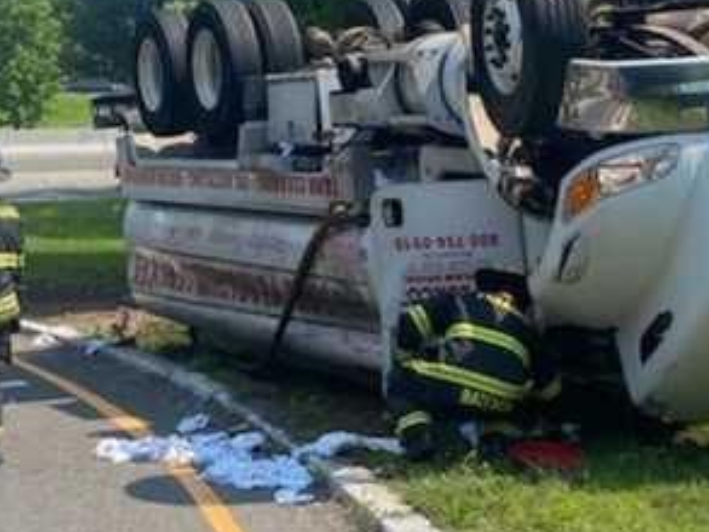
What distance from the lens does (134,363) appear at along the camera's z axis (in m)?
13.6

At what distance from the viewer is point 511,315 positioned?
9084 millimetres

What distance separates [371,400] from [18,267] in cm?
270

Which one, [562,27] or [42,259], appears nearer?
[562,27]

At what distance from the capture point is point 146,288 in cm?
1389

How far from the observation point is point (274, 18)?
42.0ft

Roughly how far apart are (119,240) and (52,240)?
3.31 ft

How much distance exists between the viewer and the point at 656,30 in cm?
945

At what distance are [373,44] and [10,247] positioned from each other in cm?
340

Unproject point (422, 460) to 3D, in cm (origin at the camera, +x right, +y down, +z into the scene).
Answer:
(34, 98, 905)

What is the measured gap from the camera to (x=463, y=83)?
10.0 metres

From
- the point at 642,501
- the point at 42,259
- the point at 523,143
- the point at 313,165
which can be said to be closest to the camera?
the point at 642,501

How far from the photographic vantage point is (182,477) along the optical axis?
9439 millimetres

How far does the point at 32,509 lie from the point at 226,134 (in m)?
4.88

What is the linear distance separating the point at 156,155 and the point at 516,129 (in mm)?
5028

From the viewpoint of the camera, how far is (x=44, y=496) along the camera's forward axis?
896 centimetres

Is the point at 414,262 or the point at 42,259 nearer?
the point at 414,262

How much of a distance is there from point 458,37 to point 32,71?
65.6m

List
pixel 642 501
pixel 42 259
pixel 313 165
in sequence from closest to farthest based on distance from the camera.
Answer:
pixel 642 501 → pixel 313 165 → pixel 42 259

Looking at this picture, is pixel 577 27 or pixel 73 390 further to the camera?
pixel 73 390

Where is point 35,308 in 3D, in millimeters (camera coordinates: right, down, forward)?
(-3154, 421, 17479)

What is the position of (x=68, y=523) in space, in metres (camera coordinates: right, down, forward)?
(-1.34, 1.21, 8.37)

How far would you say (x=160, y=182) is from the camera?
13440 millimetres
